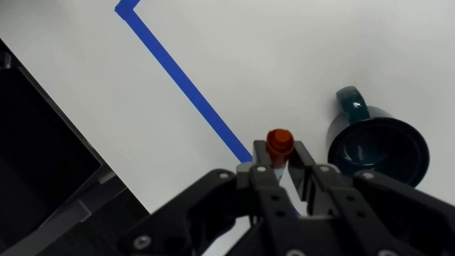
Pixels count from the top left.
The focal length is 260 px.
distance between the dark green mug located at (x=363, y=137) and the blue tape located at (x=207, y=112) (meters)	0.24
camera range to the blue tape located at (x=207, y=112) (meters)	0.44
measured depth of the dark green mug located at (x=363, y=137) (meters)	0.35
